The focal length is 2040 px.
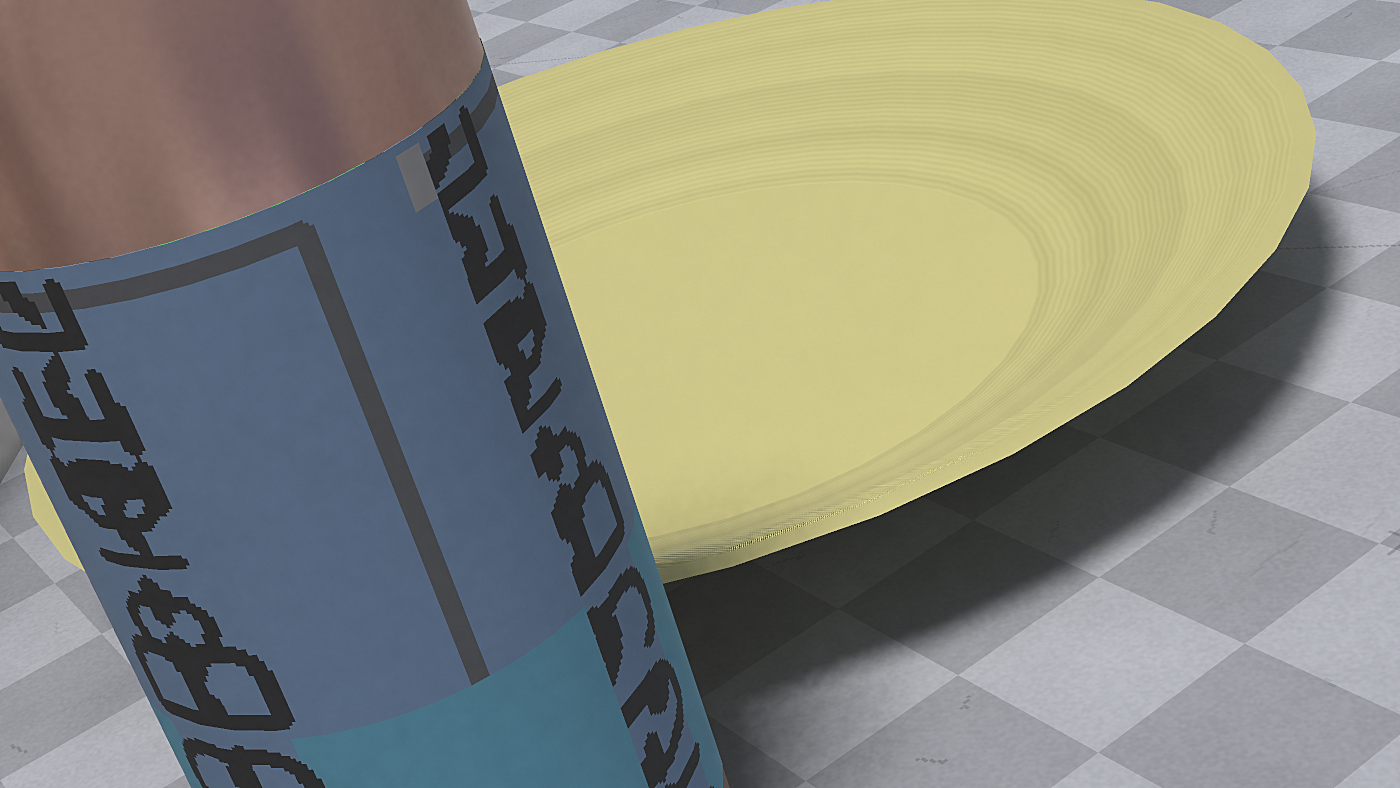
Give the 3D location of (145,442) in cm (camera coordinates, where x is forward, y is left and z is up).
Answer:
(16.2, 4.4, -0.4)

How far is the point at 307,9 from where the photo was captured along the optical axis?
151mm

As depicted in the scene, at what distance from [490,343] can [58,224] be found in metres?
0.036

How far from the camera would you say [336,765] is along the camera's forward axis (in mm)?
176

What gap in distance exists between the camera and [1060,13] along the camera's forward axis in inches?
14.12

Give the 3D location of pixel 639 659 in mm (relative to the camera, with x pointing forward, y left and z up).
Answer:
(189, 6, -25)

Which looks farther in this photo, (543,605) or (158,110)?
(543,605)

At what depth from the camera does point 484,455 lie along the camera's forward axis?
0.557ft

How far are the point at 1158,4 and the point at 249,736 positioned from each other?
0.226 m

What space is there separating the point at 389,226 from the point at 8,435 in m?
0.230

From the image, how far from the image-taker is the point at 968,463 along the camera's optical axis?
232mm

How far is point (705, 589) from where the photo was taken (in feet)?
0.878

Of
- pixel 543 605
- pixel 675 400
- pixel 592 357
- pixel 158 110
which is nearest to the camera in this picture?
pixel 158 110

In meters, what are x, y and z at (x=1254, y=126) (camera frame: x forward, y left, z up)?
(0.297, -0.081, 0.039)

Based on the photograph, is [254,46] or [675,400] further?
[675,400]

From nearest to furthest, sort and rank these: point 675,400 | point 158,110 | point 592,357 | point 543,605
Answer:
1. point 158,110
2. point 543,605
3. point 675,400
4. point 592,357

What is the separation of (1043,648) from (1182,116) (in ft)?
0.373

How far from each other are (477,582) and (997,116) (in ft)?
0.672

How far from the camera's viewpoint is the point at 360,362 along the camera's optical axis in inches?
6.34

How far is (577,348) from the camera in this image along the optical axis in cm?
18.4

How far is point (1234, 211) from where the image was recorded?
27.9cm

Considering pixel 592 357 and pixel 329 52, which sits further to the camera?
pixel 592 357
